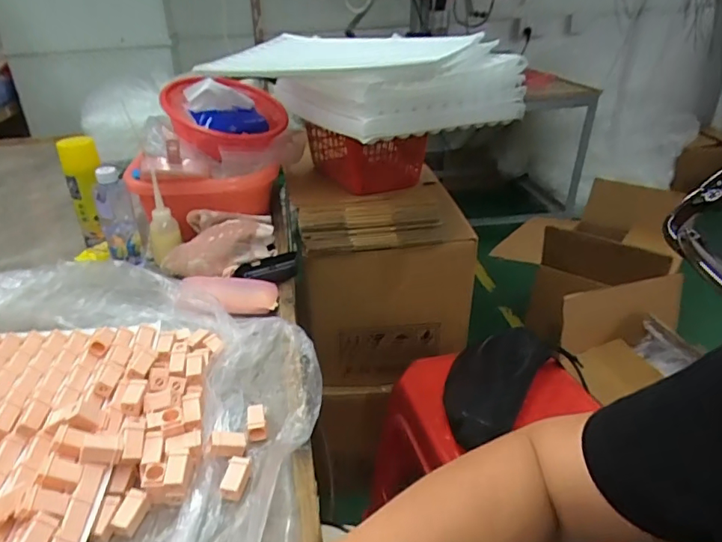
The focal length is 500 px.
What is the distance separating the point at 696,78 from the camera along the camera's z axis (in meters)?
2.37

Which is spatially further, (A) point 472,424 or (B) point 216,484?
(A) point 472,424

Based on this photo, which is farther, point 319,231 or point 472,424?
point 319,231

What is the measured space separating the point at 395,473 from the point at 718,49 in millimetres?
2426

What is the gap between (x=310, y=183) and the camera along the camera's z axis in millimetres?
1039

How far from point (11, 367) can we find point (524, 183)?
2260mm

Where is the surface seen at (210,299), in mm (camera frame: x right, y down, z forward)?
(-207, 40, 674)

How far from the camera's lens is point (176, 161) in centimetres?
79.4

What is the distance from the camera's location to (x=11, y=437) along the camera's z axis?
1.557ft

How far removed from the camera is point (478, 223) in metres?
2.08

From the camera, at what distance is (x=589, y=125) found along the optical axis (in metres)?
2.09

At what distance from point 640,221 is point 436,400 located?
115.4 centimetres

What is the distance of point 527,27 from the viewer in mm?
2117

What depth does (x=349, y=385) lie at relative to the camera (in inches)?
41.42

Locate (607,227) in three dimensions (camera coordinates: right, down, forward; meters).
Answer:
(0.757, -0.135, 1.612)

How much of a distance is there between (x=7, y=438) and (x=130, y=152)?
952mm

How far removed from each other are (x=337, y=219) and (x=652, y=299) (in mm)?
777

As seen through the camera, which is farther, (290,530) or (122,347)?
(122,347)

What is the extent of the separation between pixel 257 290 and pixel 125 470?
0.32 m

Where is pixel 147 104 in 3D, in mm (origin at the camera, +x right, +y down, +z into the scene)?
(-509, -397, 1157)

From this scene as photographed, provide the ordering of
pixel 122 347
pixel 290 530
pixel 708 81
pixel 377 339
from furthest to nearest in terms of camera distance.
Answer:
1. pixel 708 81
2. pixel 377 339
3. pixel 122 347
4. pixel 290 530

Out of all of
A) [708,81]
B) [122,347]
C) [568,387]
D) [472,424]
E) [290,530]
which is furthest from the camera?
[708,81]

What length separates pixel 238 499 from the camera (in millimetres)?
465
